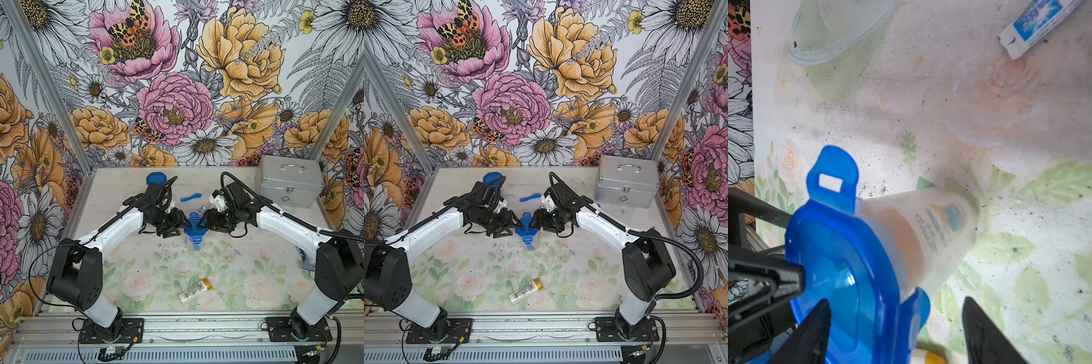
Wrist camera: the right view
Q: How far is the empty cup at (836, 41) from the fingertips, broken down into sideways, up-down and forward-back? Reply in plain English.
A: The displacement from the fingertips to the empty cup at (836, 41) in the end-effector frame is 3.4 inches left, 5.3 inches up and 11.0 inches forward.
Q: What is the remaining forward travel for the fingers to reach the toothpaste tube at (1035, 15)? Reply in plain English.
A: The remaining forward travel before the fingers are even with the toothpaste tube at (1035, 15) is 4.9 inches.
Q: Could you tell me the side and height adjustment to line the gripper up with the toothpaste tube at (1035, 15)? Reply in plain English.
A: To face the toothpaste tube at (1035, 15) head-on, the hand should translate 3.9 inches right and 5.0 inches up.
